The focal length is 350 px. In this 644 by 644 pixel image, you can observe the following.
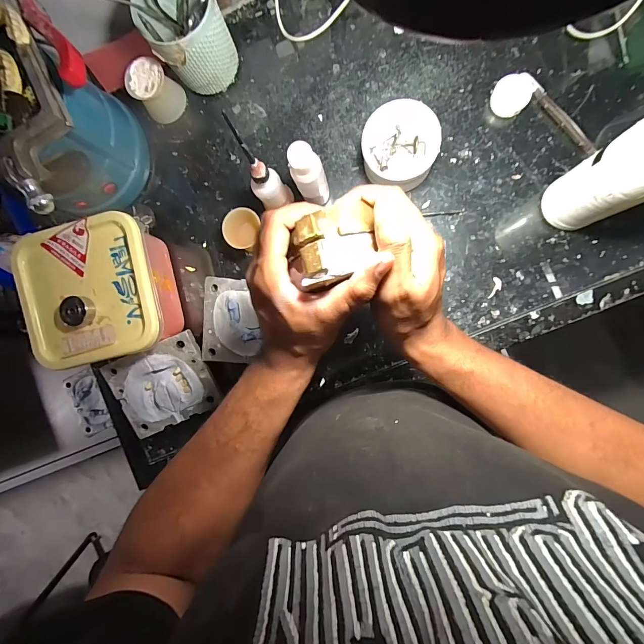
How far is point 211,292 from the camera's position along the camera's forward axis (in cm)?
47.3

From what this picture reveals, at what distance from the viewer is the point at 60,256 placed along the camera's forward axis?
43.9cm

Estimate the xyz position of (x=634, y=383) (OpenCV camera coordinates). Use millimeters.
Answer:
(1117, 222, 1258)

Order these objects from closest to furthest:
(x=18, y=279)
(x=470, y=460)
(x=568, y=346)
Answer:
(x=470, y=460), (x=18, y=279), (x=568, y=346)

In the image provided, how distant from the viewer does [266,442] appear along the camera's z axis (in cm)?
30.0

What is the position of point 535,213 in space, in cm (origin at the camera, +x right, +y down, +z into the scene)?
(28.3, -14.5, 46.7)

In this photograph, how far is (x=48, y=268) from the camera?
43.9 cm

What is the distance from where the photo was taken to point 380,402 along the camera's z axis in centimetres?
30.5

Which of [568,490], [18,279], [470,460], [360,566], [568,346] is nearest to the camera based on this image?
[360,566]

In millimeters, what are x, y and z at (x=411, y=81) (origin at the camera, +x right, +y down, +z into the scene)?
(122, -329, 481)

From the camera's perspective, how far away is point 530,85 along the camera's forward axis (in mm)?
448

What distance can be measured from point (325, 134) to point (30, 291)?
0.438 meters

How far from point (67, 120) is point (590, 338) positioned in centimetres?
160.4

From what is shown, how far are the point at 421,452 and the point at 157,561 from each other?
215 millimetres

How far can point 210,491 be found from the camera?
294mm

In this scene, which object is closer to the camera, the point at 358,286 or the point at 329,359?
the point at 358,286

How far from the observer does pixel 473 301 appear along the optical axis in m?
0.475

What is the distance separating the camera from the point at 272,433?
30.0 centimetres

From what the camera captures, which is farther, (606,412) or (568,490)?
(606,412)

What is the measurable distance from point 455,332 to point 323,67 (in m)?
0.431

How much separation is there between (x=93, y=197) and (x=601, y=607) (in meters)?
0.617

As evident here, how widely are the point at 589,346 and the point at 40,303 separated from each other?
1.620m
